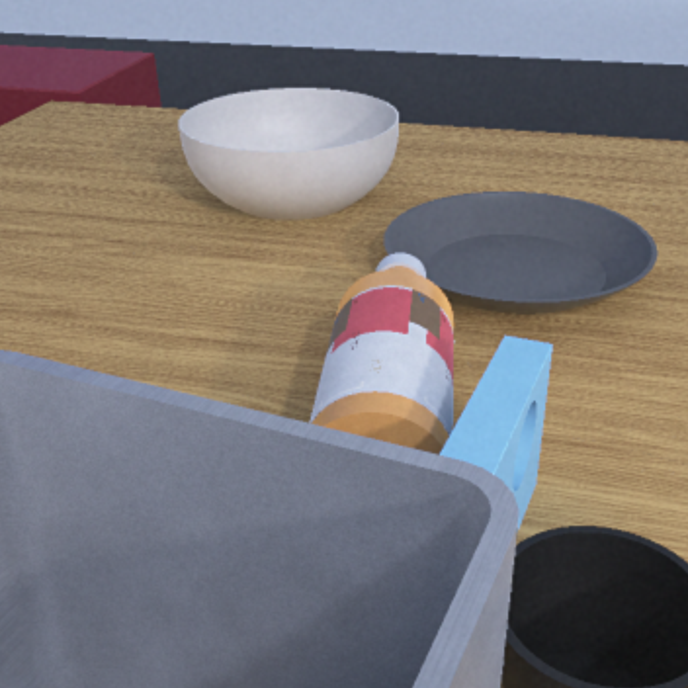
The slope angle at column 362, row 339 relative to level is 20 degrees.
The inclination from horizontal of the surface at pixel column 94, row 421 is 90 degrees.
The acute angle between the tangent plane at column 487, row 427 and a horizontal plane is 0 degrees.
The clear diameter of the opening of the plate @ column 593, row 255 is 170 mm.
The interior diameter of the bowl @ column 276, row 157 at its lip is 165 mm.
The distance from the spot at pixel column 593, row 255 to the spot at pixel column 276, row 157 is 228 mm.
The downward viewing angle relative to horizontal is 30 degrees.
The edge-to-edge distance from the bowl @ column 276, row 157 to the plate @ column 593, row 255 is 46 mm.
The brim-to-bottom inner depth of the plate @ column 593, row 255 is 21 mm.
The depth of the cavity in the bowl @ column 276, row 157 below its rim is 61 mm.
